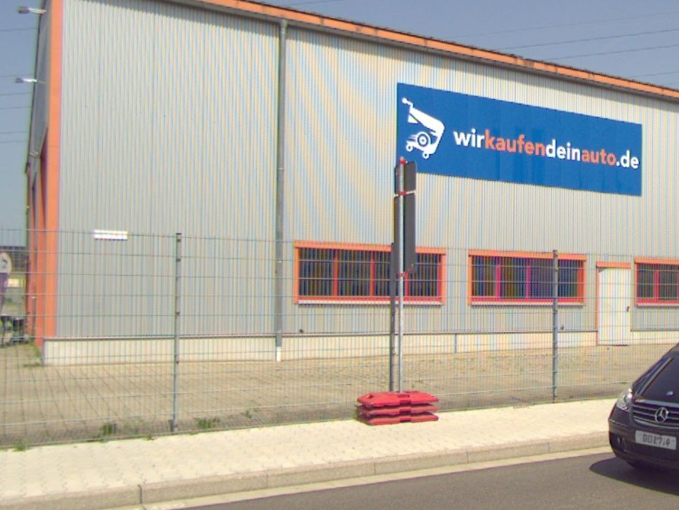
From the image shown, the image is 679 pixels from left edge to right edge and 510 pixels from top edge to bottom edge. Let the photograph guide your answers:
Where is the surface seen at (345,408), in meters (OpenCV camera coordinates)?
(0.11, 1.90, 10.11)

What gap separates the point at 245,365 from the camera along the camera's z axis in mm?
15346

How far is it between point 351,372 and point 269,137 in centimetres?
628

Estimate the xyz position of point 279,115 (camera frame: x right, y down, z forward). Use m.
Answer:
(-1.24, -2.99, 17.84)

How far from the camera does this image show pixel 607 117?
21427 millimetres

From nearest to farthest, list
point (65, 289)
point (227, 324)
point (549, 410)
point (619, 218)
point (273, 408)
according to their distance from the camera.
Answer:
point (549, 410) < point (273, 408) < point (65, 289) < point (227, 324) < point (619, 218)

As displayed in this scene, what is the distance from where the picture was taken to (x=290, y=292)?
58.8ft

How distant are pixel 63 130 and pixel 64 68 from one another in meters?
1.17

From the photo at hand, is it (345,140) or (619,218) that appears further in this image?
(619,218)

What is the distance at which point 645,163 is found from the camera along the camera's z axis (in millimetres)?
21964

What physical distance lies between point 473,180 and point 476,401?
10.4 m

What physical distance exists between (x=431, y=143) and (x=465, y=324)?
447cm

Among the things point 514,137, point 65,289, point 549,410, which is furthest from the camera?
point 514,137

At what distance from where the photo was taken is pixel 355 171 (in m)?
18.6

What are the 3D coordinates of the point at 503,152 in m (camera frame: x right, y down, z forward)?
(4.34, -2.63, 20.10)

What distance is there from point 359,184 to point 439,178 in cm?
220

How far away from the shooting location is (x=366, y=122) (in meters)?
18.7

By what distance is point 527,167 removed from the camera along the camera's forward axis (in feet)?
66.9

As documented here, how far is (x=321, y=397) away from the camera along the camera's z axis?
1109 cm

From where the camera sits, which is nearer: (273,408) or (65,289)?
(273,408)

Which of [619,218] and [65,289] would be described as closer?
[65,289]

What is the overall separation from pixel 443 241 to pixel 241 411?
410 inches

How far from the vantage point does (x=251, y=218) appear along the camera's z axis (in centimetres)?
1768
